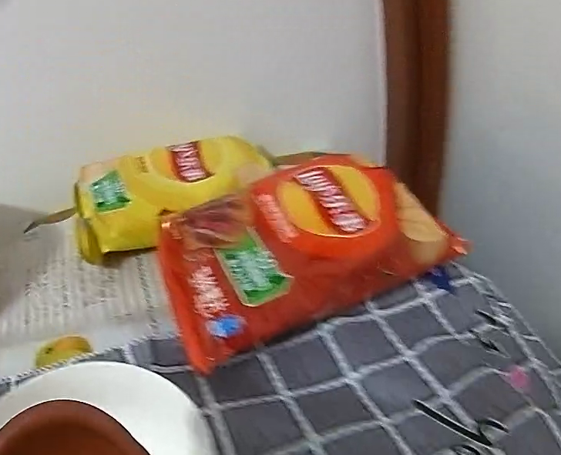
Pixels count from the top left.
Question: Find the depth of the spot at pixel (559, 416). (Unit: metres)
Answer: 0.226

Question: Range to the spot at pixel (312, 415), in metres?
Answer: 0.242

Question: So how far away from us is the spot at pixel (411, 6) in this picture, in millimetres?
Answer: 451

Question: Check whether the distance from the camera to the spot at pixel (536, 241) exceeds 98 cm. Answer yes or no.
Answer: no

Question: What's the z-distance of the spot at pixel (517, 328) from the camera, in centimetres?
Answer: 30.5

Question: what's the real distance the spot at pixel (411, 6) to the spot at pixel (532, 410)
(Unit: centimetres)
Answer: 39.5

